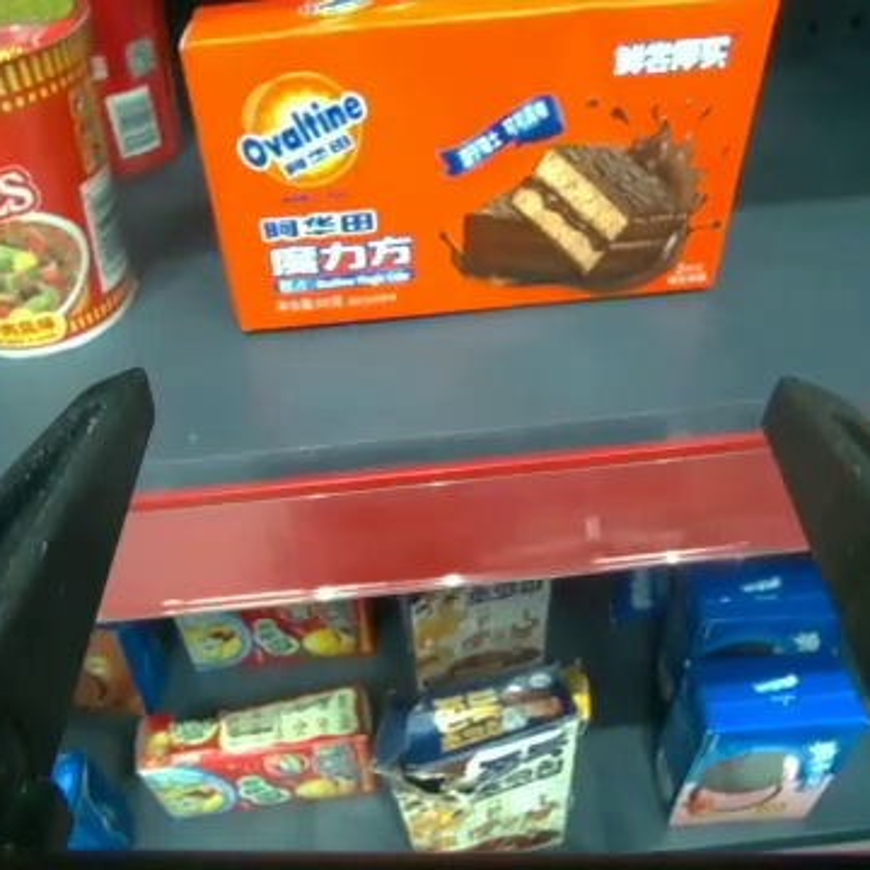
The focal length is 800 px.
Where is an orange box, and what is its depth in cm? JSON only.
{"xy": [474, 153], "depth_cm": 25.0}
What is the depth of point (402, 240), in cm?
26.8
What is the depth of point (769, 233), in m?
0.321
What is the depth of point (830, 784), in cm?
55.1
